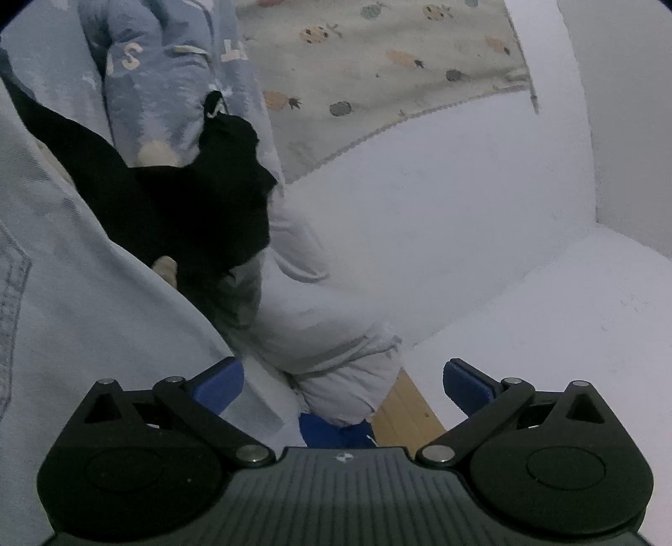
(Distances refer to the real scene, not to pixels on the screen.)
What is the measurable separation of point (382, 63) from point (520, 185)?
0.95 m

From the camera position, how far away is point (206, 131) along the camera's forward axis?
0.47m

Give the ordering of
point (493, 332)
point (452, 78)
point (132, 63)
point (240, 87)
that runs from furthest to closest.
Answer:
point (493, 332), point (452, 78), point (240, 87), point (132, 63)

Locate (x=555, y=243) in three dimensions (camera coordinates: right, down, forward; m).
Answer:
(1.318, -0.268, 1.655)

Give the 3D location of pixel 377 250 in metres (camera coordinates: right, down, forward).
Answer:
(0.134, -0.157, 1.372)

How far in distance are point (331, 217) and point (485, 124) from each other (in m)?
0.87

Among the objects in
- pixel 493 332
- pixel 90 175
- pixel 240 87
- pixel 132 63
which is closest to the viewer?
pixel 90 175

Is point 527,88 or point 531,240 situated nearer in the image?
point 527,88

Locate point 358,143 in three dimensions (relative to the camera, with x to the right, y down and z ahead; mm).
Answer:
(42, -565, 1155)

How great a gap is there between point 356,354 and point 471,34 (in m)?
1.50

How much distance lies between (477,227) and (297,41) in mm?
1190

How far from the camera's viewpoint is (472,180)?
4.422 ft

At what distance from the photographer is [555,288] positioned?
151.8 cm

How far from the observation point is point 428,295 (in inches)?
61.14

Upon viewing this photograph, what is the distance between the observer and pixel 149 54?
1.146 feet

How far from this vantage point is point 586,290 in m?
1.39

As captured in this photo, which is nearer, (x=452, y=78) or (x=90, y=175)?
(x=90, y=175)

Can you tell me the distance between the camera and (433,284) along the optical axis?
60.28 inches

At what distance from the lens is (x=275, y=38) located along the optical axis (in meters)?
0.87

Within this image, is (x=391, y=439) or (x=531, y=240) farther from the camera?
(x=531, y=240)

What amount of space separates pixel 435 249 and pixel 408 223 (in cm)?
20.1

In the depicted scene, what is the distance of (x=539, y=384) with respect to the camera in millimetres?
1145

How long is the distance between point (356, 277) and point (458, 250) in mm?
539
